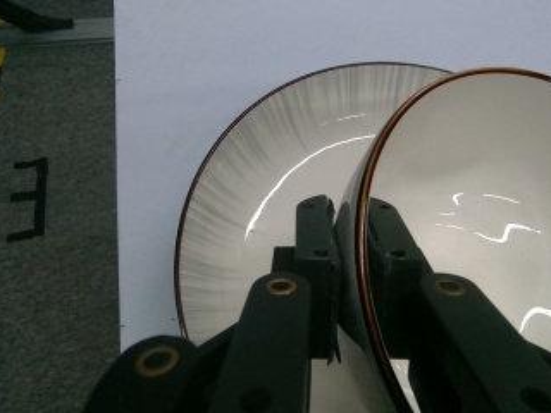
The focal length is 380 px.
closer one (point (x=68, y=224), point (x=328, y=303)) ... point (x=328, y=303)
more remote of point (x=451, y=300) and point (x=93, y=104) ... point (x=93, y=104)
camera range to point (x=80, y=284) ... 81.2 centimetres
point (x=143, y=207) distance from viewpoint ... 16.8 centimetres
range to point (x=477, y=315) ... 6.0 centimetres
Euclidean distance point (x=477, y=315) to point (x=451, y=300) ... 0.5 centimetres
